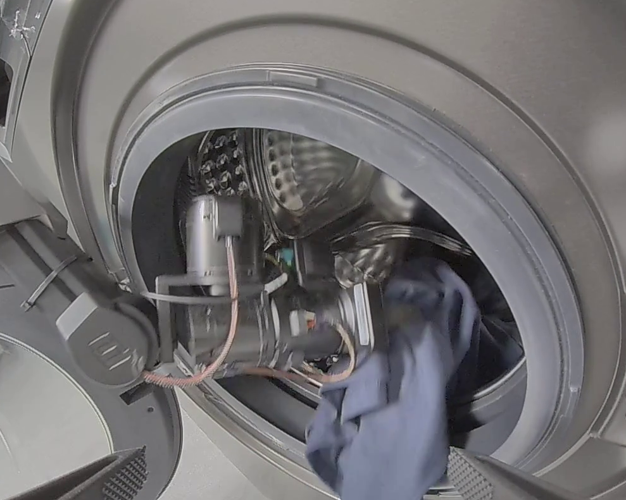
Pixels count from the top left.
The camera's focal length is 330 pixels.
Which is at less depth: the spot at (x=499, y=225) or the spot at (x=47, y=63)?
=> spot at (x=499, y=225)
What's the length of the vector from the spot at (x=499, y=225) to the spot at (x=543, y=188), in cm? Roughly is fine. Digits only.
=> 2
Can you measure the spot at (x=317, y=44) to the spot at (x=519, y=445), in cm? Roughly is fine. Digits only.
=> 20
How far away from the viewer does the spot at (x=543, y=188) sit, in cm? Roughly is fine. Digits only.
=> 9
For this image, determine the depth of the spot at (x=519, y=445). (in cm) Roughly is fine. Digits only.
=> 14
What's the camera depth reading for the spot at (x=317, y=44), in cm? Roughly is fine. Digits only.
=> 10
